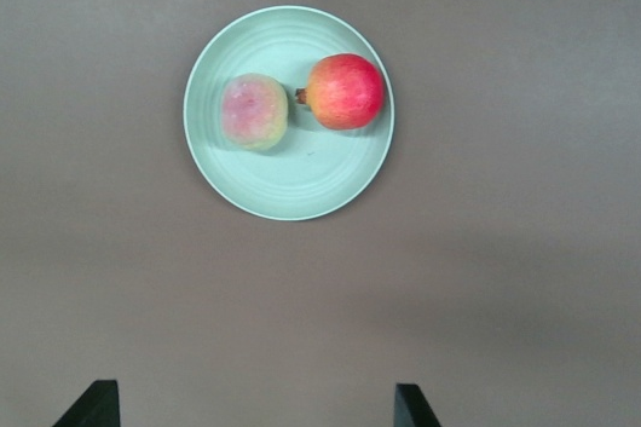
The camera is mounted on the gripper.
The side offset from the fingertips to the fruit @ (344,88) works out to 6.5 cm to the right.
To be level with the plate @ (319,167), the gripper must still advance 38.1 cm.
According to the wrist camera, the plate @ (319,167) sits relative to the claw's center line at 8.0 cm up.
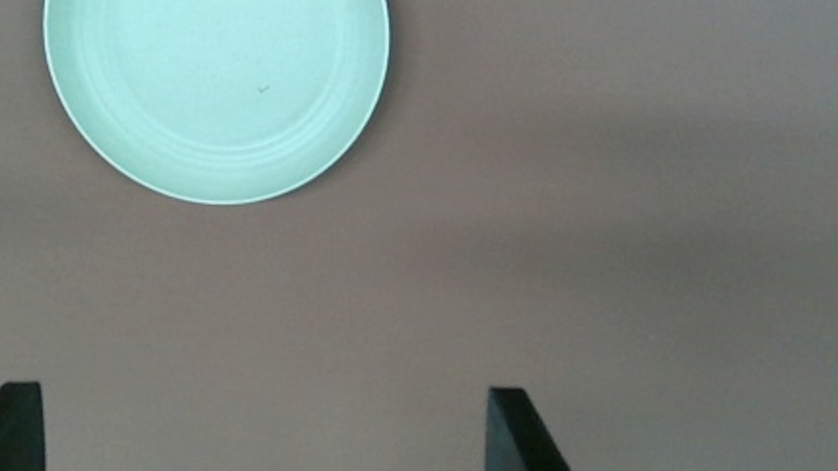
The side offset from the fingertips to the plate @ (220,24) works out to 5.4 cm to the left.
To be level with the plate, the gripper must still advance 35.6 cm.
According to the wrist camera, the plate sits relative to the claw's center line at 9.0 cm up.
